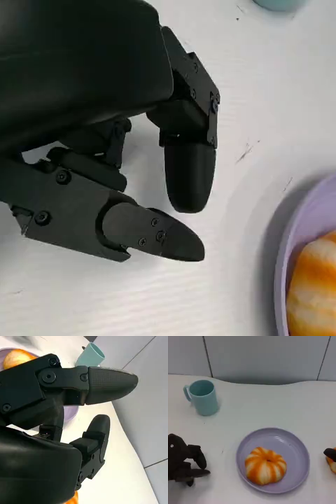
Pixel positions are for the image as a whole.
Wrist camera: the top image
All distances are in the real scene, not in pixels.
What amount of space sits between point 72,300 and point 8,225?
5.5cm

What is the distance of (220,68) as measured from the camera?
217 millimetres

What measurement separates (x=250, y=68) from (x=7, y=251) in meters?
0.215

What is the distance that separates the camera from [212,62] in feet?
0.710

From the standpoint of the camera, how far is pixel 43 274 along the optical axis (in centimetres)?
15.5

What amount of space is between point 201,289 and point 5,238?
0.396 feet

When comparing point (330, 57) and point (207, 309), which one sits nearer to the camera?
point (207, 309)

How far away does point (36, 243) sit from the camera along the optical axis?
0.156 meters

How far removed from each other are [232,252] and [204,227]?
0.088 feet

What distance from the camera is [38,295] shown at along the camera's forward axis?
152 mm

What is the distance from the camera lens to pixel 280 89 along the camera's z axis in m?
0.231

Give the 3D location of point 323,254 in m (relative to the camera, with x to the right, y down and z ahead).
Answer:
(0.099, 0.056, 0.171)

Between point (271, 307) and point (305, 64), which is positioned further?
point (305, 64)

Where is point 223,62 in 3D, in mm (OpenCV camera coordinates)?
(44, -85, 219)

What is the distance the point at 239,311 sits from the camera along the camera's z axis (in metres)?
0.181

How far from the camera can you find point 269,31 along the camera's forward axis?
0.789 feet
